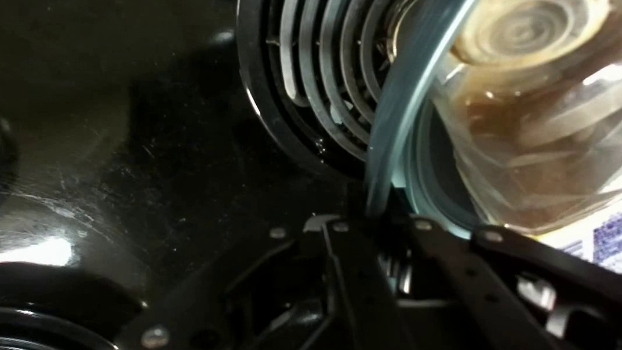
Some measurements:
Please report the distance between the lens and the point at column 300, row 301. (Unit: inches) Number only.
4.8
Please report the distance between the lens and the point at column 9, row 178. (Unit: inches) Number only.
11.2
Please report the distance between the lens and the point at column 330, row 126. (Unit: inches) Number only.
10.7
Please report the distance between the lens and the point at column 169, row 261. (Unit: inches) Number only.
13.0
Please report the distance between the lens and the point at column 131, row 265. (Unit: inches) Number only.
13.0
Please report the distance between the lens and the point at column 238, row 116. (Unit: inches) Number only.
10.9
